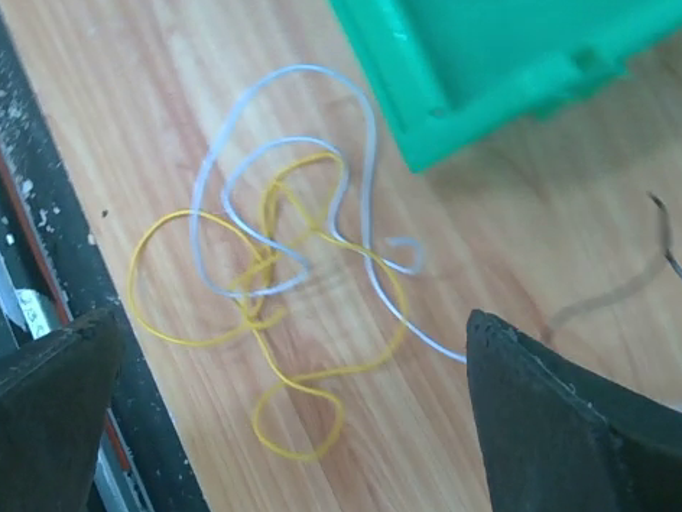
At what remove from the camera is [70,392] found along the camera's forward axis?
0.386 feet

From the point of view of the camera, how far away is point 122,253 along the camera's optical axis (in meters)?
0.281

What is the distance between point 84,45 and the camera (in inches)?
11.04

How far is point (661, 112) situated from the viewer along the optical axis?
241mm

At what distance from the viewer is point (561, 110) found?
24.7cm

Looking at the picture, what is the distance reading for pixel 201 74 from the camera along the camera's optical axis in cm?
27.1

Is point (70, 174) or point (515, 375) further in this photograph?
point (70, 174)

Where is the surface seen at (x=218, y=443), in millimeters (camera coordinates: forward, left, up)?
(277, 55, -84)

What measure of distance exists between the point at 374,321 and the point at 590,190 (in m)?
0.100

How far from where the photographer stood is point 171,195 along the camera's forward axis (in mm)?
276

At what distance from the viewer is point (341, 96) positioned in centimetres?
26.1

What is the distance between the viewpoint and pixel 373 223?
0.856 feet

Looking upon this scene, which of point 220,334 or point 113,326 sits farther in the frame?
point 220,334

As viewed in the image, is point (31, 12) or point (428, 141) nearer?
point (428, 141)

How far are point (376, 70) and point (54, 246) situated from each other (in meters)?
0.178

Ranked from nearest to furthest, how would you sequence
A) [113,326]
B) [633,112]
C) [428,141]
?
[113,326] < [428,141] < [633,112]

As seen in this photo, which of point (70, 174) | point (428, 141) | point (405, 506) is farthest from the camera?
point (70, 174)

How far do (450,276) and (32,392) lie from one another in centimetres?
18.3

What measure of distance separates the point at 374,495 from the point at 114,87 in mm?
215

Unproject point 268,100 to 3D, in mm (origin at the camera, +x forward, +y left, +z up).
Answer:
(267, 32, 67)

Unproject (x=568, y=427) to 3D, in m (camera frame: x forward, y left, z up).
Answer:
(0.089, -0.032, -0.024)

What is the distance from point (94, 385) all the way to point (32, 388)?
1.22 inches

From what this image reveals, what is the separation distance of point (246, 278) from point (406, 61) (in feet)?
0.378
